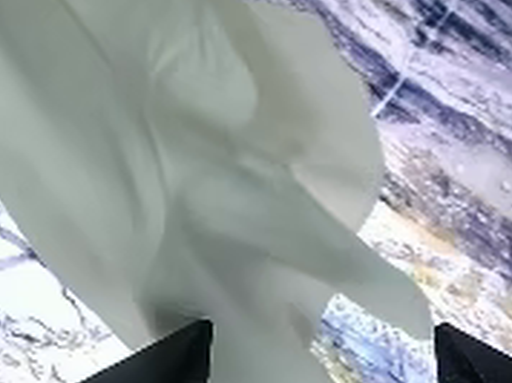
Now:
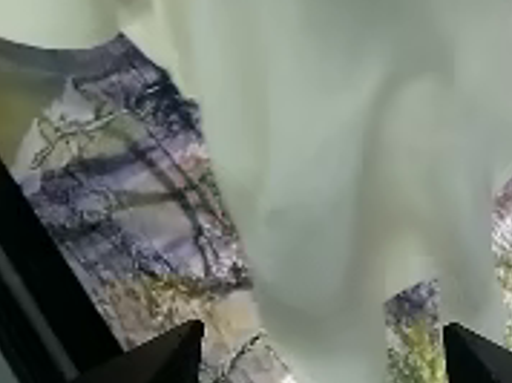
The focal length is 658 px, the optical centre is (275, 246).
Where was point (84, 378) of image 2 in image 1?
on the gripper
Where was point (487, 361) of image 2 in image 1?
on the gripper
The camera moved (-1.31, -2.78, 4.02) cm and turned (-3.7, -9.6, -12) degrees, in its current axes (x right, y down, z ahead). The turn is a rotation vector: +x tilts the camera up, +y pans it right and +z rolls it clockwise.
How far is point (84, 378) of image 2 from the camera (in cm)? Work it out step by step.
In image 1: it moves with the camera, so can't triangulate
Depth ≈ 12.7 cm
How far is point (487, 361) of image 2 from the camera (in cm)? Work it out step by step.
In image 1: it moves with the camera, so can't triangulate
Depth ≈ 14.3 cm
